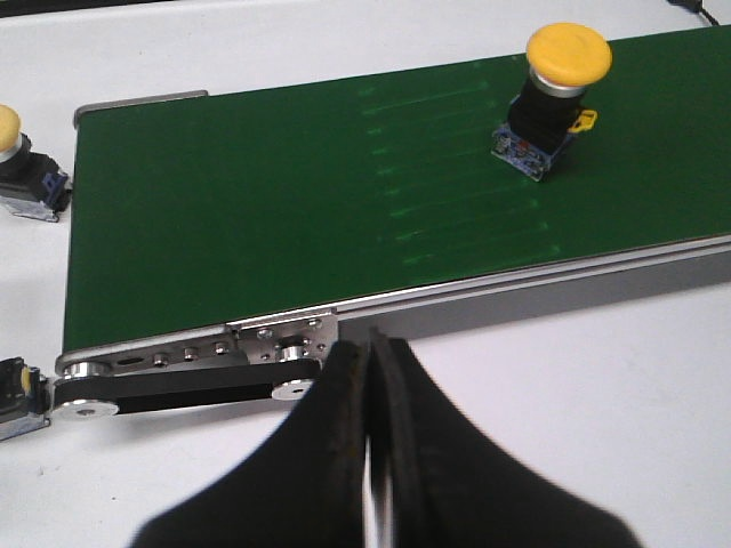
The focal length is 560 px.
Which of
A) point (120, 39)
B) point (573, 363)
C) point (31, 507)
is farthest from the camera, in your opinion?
point (120, 39)

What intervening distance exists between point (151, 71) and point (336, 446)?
440mm

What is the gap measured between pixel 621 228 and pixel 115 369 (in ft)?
0.87

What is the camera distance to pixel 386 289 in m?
0.28

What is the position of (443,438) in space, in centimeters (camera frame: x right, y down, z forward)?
(1.1, 2.6, 7.7)

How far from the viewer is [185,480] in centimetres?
29.9

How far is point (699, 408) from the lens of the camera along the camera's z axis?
12.67 inches

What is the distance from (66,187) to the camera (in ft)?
1.24

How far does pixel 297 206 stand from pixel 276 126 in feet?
0.19

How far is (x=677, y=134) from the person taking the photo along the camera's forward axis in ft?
1.08

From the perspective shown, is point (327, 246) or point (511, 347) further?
point (511, 347)

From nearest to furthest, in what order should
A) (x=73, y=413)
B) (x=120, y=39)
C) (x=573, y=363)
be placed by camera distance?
(x=73, y=413)
(x=573, y=363)
(x=120, y=39)

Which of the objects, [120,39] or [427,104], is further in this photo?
[120,39]

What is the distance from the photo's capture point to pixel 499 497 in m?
0.06

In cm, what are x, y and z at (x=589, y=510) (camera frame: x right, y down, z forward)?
(2.4, 2.8, 6.1)

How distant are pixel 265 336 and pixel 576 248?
0.541 feet

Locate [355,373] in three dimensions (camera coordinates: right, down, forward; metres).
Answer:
(-0.002, 0.023, 0.101)

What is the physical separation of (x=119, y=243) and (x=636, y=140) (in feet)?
0.96

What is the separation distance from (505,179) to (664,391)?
154mm

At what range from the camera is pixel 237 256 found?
0.29m

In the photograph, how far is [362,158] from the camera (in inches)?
12.54

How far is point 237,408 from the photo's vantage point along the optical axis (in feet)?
1.05
